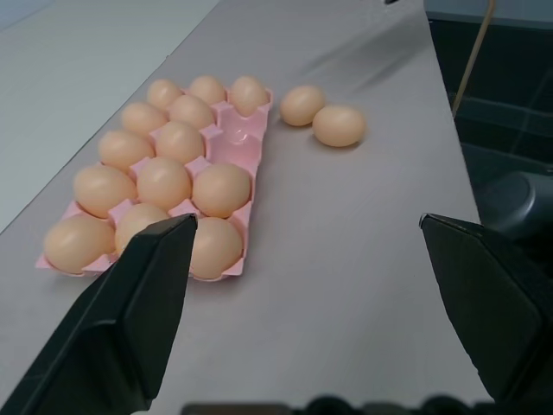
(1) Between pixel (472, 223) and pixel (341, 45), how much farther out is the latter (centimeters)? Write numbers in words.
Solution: thirty-nine centimetres
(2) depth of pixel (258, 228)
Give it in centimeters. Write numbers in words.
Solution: twenty-six centimetres
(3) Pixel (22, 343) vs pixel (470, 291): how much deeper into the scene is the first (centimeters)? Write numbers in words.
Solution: thirteen centimetres
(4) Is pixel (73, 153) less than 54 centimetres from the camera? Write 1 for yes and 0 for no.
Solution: 1
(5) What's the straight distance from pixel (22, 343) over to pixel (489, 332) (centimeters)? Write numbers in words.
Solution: twenty-six centimetres
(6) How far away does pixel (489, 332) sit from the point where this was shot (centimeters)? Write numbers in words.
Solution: seven centimetres
